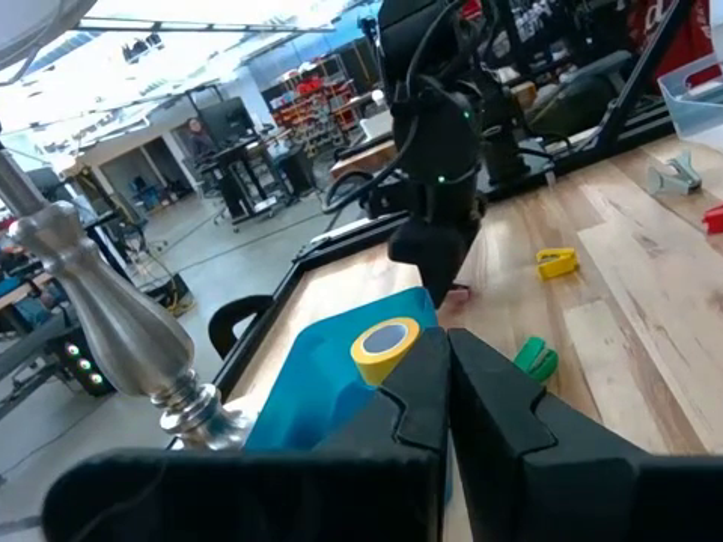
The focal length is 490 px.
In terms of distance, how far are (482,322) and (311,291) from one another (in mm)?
414

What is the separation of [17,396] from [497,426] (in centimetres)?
442.8

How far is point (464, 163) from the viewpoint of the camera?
1.259ft

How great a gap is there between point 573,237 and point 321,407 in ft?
0.989

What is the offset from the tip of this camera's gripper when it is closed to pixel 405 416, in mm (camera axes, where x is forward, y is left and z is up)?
(-42, 14, 0)

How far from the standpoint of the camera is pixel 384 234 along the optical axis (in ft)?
2.807

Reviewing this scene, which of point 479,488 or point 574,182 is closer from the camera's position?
point 479,488

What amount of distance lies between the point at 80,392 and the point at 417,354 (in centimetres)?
437.8

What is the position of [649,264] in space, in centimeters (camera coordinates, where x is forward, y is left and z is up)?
(38.7, -24.2, 0.6)

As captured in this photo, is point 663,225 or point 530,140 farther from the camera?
point 530,140

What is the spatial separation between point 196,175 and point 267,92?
1128mm

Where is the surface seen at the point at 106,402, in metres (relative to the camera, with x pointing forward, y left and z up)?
(3.429, 1.710, -0.889)

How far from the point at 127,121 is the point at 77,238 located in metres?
5.182

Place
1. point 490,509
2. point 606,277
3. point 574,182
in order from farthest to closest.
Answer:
1. point 574,182
2. point 606,277
3. point 490,509

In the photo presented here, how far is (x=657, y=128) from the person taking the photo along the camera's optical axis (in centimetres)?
65.3

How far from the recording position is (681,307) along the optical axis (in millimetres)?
325

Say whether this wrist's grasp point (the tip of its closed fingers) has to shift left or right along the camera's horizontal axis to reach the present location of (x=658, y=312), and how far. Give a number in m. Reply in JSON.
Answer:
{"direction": "right", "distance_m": 0.194}

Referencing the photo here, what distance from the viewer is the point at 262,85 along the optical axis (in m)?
5.064

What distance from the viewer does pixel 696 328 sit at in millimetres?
302

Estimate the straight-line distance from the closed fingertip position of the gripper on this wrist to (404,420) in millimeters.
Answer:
45

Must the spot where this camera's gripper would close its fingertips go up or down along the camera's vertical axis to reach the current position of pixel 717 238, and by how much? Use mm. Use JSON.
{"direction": "up", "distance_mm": 47}

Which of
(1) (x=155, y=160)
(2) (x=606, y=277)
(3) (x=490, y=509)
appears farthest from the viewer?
(1) (x=155, y=160)

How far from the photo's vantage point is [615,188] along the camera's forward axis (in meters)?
0.546

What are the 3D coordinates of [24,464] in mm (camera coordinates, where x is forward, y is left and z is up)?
(3143, 2045, -1184)

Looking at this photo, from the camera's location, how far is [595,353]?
1.078 ft

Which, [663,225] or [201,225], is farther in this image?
[201,225]

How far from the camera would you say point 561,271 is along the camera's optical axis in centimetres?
43.8
